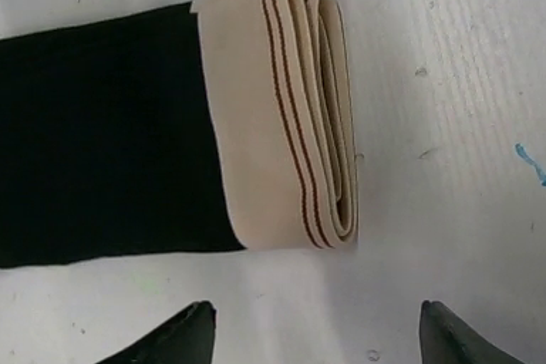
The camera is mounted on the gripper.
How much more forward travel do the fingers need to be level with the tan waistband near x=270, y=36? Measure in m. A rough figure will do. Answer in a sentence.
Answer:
The forward distance from the fingertips along the gripper's pointing direction to the tan waistband near x=270, y=36 is 0.06 metres.
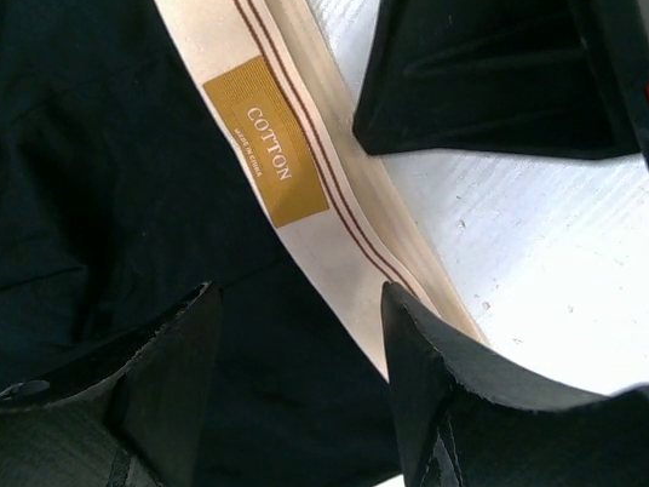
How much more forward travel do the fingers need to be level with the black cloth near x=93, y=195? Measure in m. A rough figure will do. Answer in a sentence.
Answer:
The forward distance from the fingertips along the gripper's pointing direction to the black cloth near x=93, y=195 is 0.04 metres.
